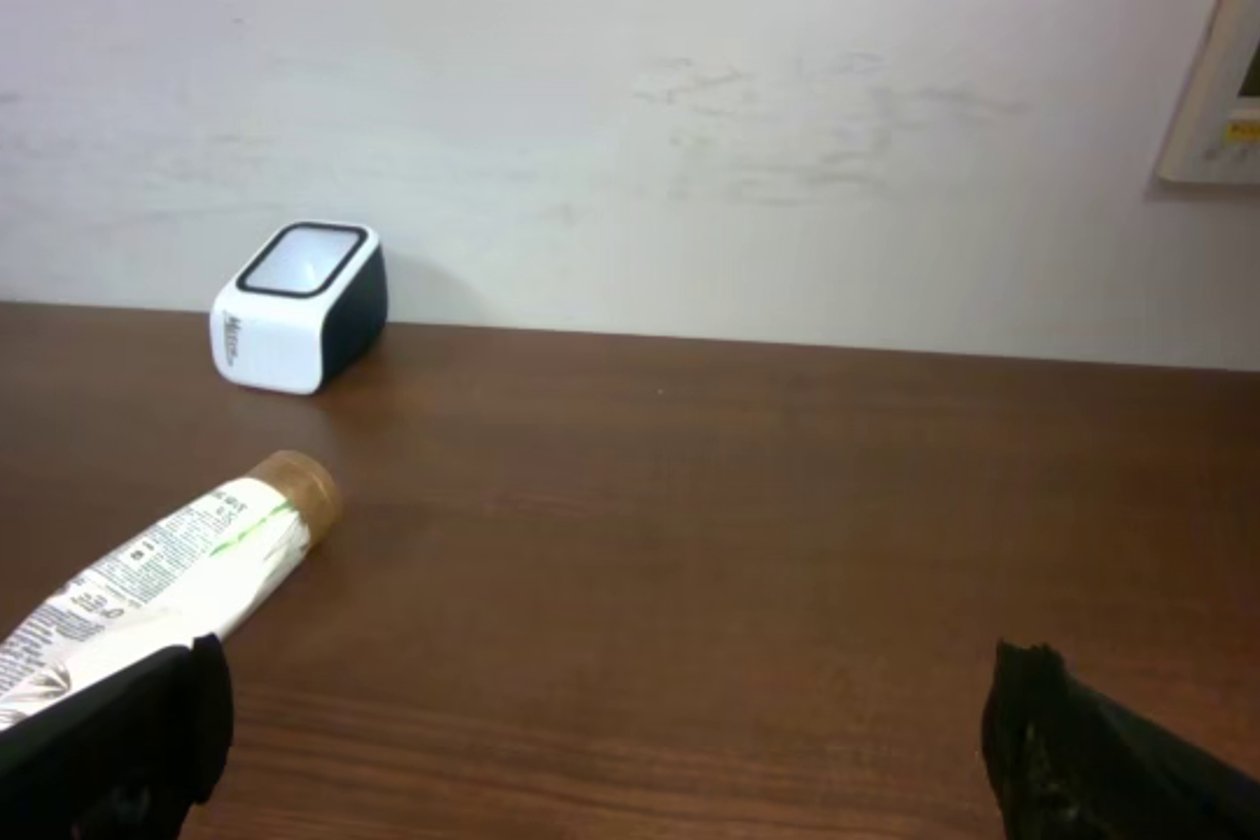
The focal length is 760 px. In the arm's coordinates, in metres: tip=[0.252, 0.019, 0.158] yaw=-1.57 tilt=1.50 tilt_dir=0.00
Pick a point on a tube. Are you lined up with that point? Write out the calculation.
Tube: at (176, 586)
Going straight down, the gripper lands: below the image
Error right in the image ≈ -0.167 m
Error up in the image ≈ 0.165 m
Image right, in the arm's axes = (cos(yaw), sin(yaw)) = (cos(-1.57), sin(-1.57)) = (0.001, -1.000)
Image up, in the arm's axes = (-sin(yaw), cos(yaw)) = (1.000, 0.001)
Move = error right × image right + error up × image up = -0.167 × (0.001, -1.000) + 0.165 × (1.000, 0.001) = (0.165, 0.167) m
Target = tip + move = (0.252, 0.019) + (0.165, 0.167) = (0.417, 0.186) m
Length of the move = √(0.165² + 0.167²) = 0.235 m
Lined up (within 0.02 m)? 0.235 ≥ 0.02, so no
